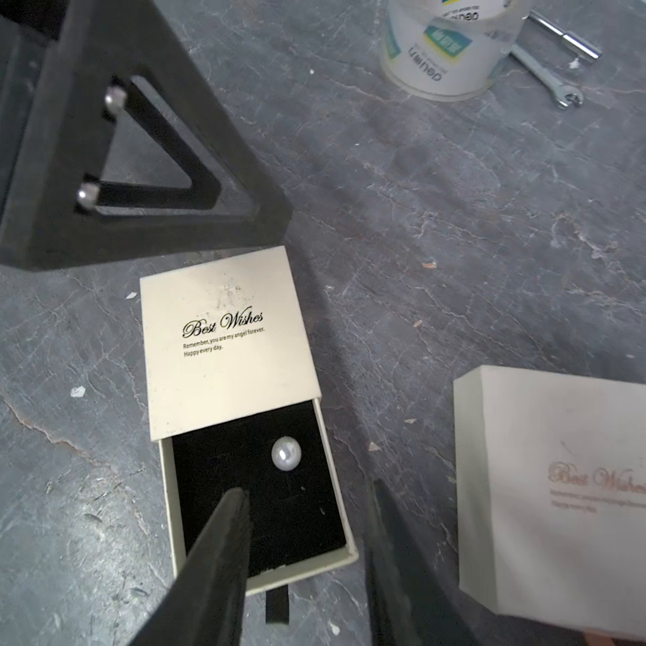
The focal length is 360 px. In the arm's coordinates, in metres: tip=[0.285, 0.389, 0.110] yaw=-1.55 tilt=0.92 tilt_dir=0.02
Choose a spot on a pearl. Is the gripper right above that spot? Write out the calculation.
Pearl: pixel (283, 449)
Going straight down, the gripper lands at: (301, 513)
Gap right in the image ≈ -0.008 m
Gap up in the image ≈ 0.025 m
Image right, in the arm's axes = (cos(yaw), sin(yaw)) = (cos(-1.55), sin(-1.55)) = (0.021, -1.000)
Image up, in the arm's axes = (-sin(yaw), cos(yaw)) = (1.000, 0.021)
Move = gap right × image right + gap up × image up = -0.008 × (0.021, -1.000) + 0.025 × (1.000, 0.021) = (0.025, 0.009) m
New position = tip + move = (0.285, 0.389) + (0.025, 0.009) = (0.310, 0.398) m
Length of the move = √(0.025² + 0.009²) = 0.027 m
Lined up (within 0.02 m)? 0.027 ≥ 0.02, so no
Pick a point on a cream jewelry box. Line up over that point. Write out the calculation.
Cream jewelry box: pixel (230, 366)
Going straight down, the gripper lands at: (301, 513)
Gap right in the image ≈ -0.035 m
Gap up in the image ≈ 0.059 m
Image right, in the arm's axes = (cos(yaw), sin(yaw)) = (cos(-1.55), sin(-1.55)) = (0.021, -1.000)
Image up, in the arm's axes = (-sin(yaw), cos(yaw)) = (1.000, 0.021)
Move = gap right × image right + gap up × image up = -0.035 × (0.021, -1.000) + 0.059 × (1.000, 0.021) = (0.058, 0.036) m
New position = tip + move = (0.285, 0.389) + (0.058, 0.036) = (0.343, 0.425) m
Length of the move = √(0.058² + 0.036²) = 0.068 m
Lined up before the move (within 0.02 m)? 0.068 ≥ 0.02, so no
